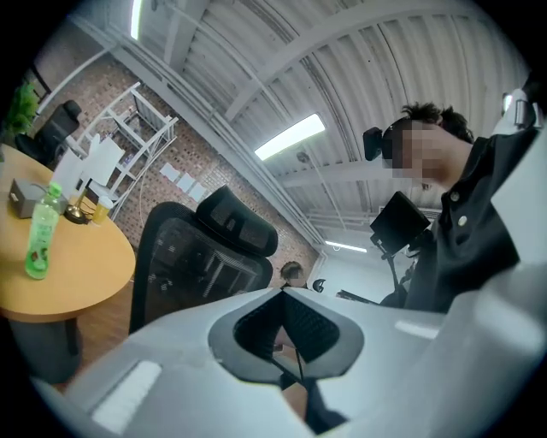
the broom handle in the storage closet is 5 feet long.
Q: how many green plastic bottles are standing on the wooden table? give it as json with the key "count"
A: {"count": 1}
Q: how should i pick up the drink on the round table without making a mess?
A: grip it gently around the middle and keep it upright so it doesn't tip or get squeezed.
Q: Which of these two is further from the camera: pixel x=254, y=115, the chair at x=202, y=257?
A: Pixel x=254, y=115.
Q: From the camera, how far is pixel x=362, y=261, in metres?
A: 3.69m.
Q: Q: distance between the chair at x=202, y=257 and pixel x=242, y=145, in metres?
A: 2.42m.
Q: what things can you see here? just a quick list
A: green bottle, wooden table, mesh office chair, person, ceiling lights, brick wall
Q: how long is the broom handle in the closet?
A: 5 feet
